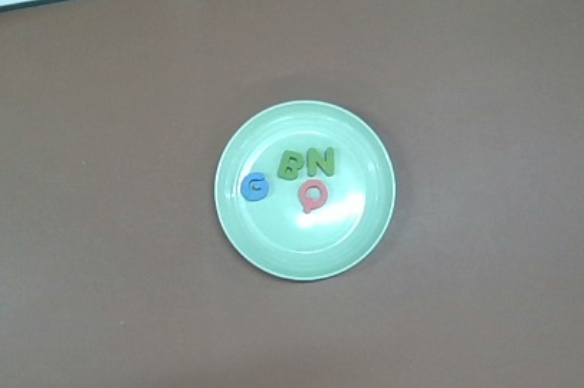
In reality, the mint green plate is 20 cm wide.
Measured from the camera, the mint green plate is 63 cm away.
